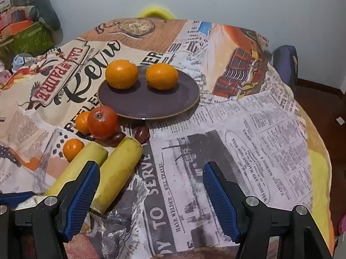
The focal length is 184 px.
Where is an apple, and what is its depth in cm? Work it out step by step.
Pixel: (102, 121)
Edge pixels: (100, 106), (105, 140)
Apparent span = sqrt((105 - 100)**2 + (140 - 106)**2) = 34 px
Real span ~ 5.0 cm
Distance from the camera = focal length * real span / apparent span = 184 * 5.0 / 34 = 27.1 cm
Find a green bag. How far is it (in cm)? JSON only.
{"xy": [22, 39], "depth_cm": 112.1}
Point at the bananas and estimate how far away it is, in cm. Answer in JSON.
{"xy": [120, 172], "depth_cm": 20.8}
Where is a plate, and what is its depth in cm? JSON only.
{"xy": [149, 101], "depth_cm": 34.3}
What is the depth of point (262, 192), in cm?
19.6
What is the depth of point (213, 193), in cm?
9.2
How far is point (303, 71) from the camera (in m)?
1.232
